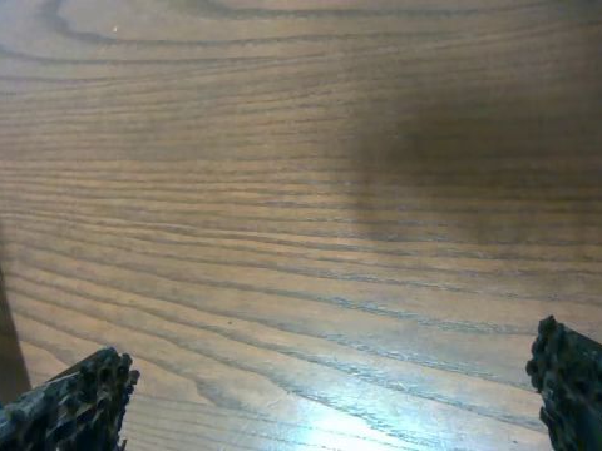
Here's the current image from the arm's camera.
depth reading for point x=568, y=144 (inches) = 7
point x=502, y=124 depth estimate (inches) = 7
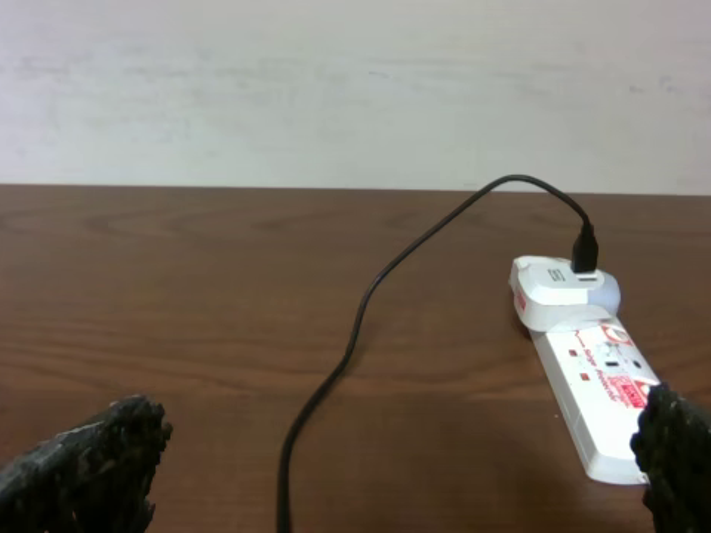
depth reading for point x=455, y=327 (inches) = 15
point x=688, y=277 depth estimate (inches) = 16
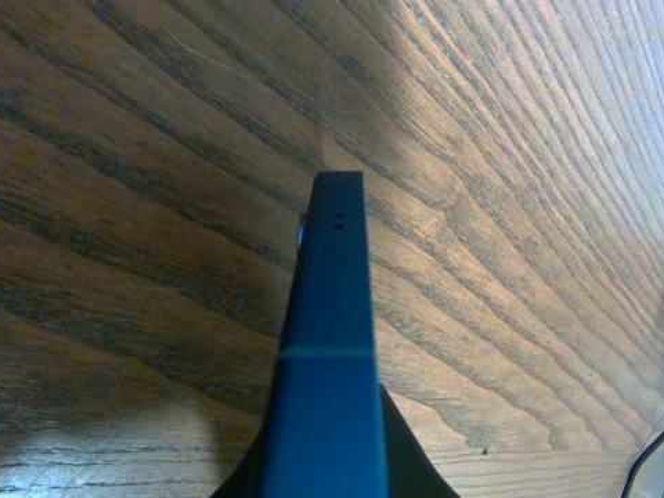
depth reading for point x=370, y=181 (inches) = 4
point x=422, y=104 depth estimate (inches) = 4
